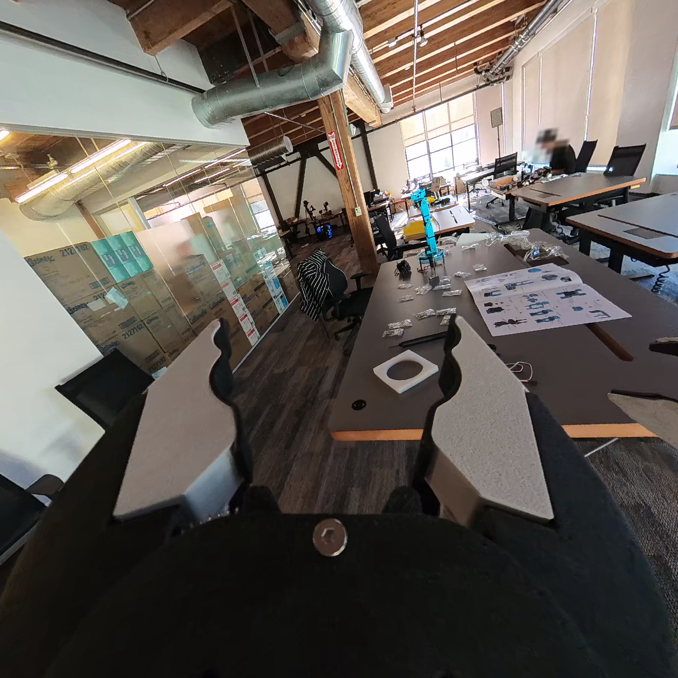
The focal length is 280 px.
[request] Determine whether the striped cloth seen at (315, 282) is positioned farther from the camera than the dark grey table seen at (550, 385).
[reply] Yes.
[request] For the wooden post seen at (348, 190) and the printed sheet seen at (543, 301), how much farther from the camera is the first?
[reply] 3.38 m.
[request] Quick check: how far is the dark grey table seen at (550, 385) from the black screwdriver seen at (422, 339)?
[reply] 0.32 m.
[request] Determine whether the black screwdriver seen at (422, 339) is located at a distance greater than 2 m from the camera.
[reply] No.
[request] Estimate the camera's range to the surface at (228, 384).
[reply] 0.10 m.
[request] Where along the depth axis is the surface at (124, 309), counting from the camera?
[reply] 2.30 m.
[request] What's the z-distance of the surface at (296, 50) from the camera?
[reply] 2.87 m.
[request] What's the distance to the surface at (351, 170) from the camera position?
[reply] 4.06 m.
